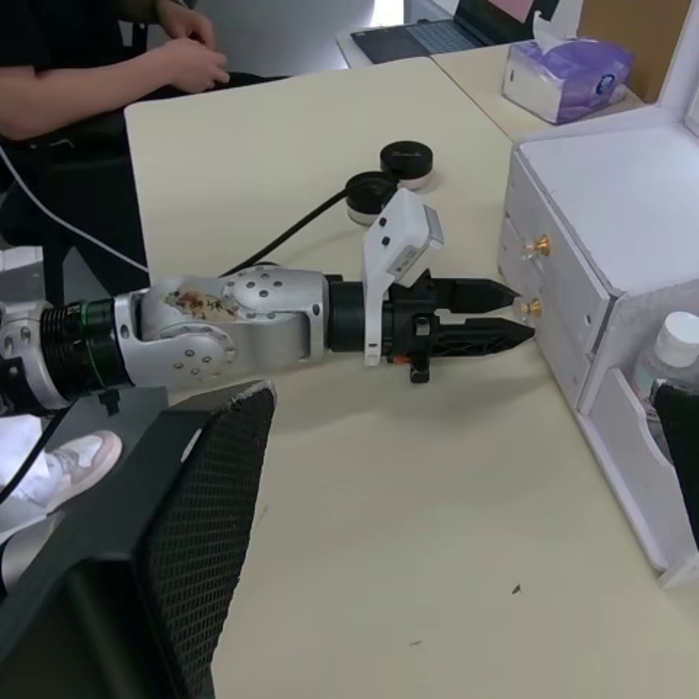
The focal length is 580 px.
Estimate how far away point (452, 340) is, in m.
0.364
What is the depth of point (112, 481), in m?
0.064
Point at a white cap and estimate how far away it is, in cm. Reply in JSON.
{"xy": [685, 334], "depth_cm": 28.2}
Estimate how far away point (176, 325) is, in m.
0.320
